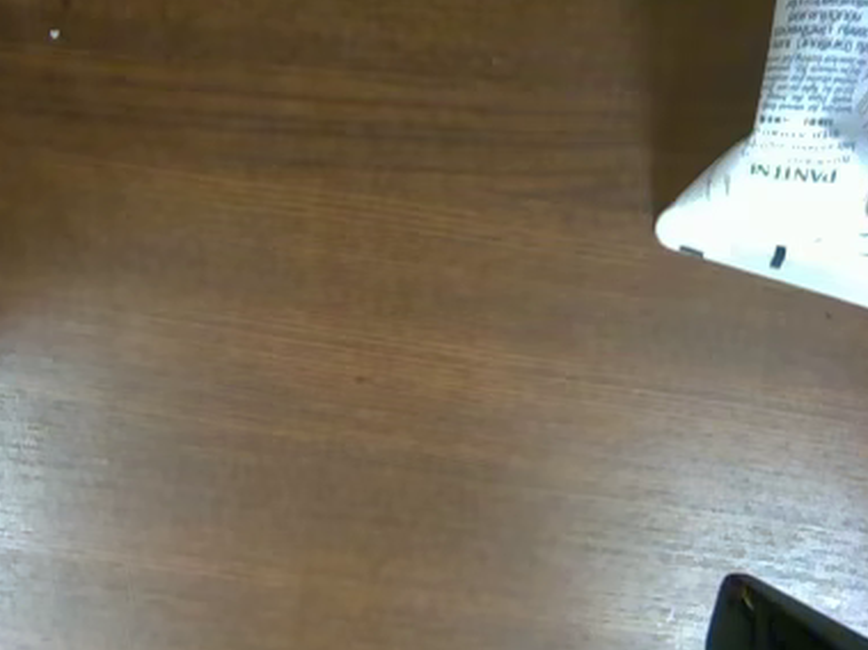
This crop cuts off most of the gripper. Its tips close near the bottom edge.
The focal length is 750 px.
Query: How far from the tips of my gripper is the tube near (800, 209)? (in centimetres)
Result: 18.4 centimetres
